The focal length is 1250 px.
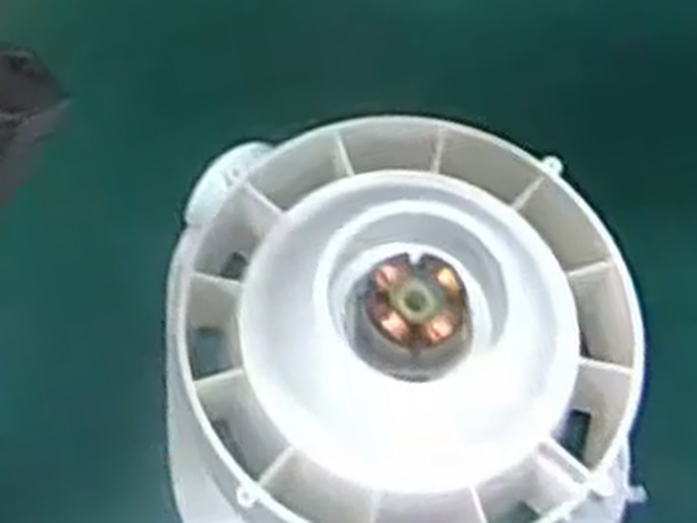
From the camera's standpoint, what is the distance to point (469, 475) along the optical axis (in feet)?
1.129

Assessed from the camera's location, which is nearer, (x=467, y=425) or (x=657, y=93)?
(x=467, y=425)

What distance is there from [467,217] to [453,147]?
0.087 feet

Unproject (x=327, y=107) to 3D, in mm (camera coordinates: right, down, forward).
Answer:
(-8, -61, 491)

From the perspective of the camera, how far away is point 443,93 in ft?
1.594

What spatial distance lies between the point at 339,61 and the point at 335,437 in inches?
7.44

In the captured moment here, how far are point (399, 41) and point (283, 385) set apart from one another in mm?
186

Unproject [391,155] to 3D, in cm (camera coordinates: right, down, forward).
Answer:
(1.3, -3.2, 38.1)

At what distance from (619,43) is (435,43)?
6.8cm

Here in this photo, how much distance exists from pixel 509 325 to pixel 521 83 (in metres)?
0.151

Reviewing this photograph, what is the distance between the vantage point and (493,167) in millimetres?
380

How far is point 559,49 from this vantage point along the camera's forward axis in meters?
0.474

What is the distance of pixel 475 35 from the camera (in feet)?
1.575

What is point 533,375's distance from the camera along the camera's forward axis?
354 millimetres

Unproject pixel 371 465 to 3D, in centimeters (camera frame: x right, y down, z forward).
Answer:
(0.6, 5.4, 34.2)

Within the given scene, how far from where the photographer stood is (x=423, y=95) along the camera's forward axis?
19.17 inches

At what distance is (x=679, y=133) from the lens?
0.464m

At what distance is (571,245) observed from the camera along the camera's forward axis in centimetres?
37.6

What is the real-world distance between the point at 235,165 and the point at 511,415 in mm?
109
